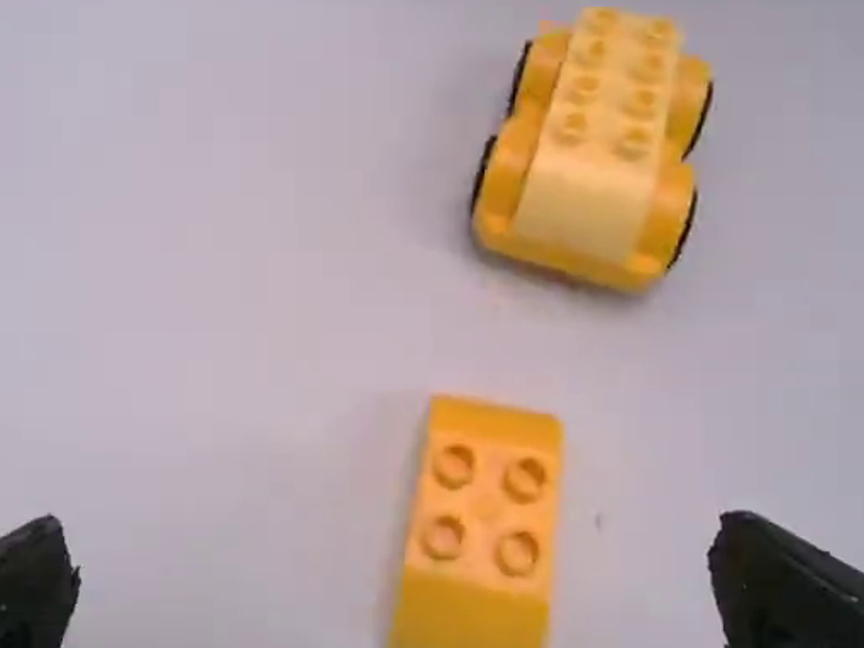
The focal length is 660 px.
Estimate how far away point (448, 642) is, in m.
0.141
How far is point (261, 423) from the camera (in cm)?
17.6
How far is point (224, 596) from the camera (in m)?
0.154
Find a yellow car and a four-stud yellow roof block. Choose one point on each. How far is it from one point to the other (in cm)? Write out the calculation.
Yellow car: at (585, 185), depth ≈ 17.3 cm
Four-stud yellow roof block: at (471, 611), depth ≈ 13.8 cm
Offset in the image plane ≈ 10.1 cm
Depth offset = 17.3 − 13.8 = 3.5 cm
Total distance = √(offset in the image plane² + depth offset²) = √(10.1² + 3.5²) = 10.7 cm
